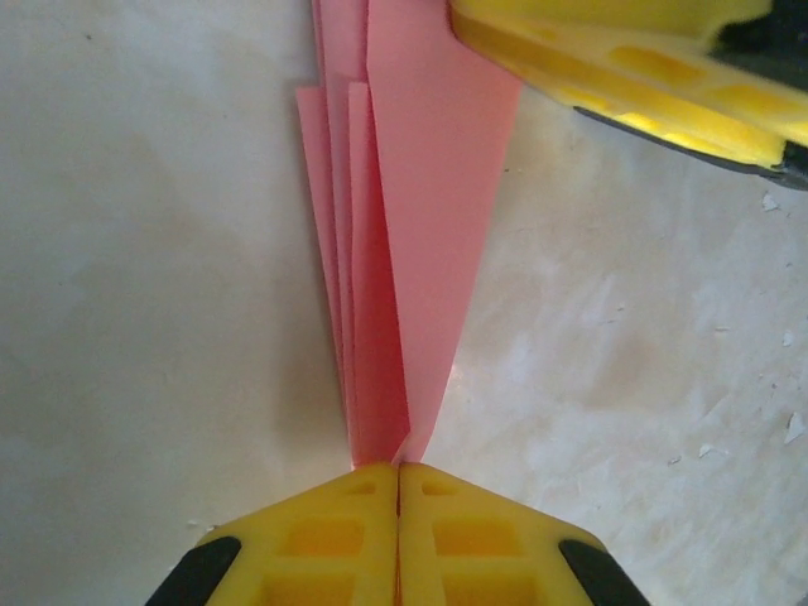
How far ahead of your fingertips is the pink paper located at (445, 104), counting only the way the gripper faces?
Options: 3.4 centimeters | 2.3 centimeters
2.3 centimeters
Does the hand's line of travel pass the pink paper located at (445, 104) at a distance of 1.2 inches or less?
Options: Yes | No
No
